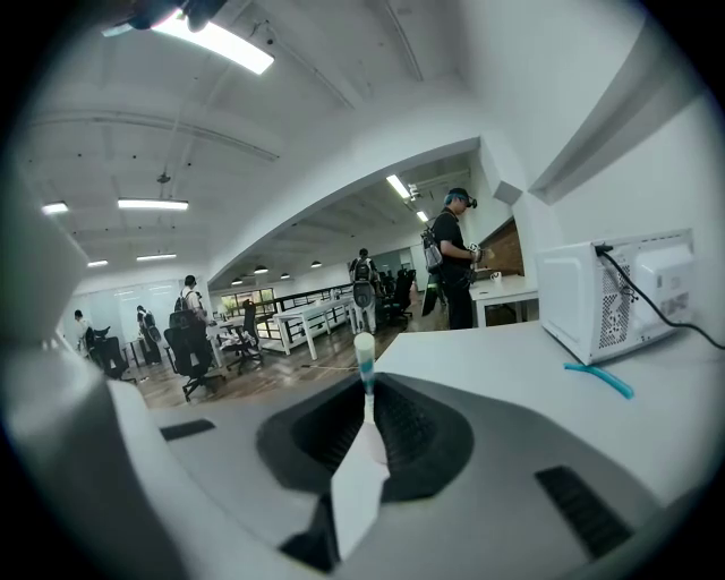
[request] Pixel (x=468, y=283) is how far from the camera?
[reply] 1.34 m
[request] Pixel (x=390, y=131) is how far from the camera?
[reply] 1.46 m
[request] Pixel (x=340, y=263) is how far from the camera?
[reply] 4.45 m
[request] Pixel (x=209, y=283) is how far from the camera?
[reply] 4.46 m
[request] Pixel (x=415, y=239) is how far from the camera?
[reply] 4.70 m
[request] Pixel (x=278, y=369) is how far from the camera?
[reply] 2.15 m
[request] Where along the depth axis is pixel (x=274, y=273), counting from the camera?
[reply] 4.31 m
